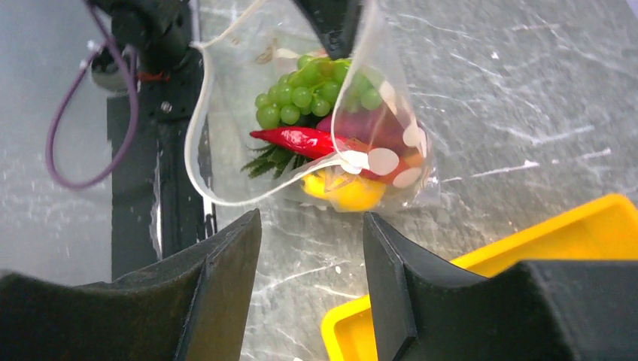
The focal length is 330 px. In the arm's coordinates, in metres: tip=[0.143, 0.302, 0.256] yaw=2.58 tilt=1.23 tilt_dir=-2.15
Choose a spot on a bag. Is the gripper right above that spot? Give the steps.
Bag: at (306, 127)
Going straight down, the gripper lands at: (311, 268)
Gap right in the picture: about -0.007 m
Gap up in the picture: about 0.114 m
Picture right, in the arm's axes = (cos(yaw), sin(yaw)) = (cos(2.58), sin(2.58)) = (-0.846, 0.533)
Picture up, in the arm's axes = (-sin(yaw), cos(yaw)) = (-0.533, -0.846)
Move = gap right * picture right + gap up * picture up = -0.007 * (-0.846, 0.533) + 0.114 * (-0.533, -0.846) = (-0.055, -0.100) m
New position = tip + move = (0.143, 0.302) + (-0.055, -0.100) = (0.088, 0.202) m
Distance to move = sqrt((-0.055)^2 + (-0.100)^2) = 0.114 m
Lined up (within 0.02 m)? 0.114 >= 0.02, so no
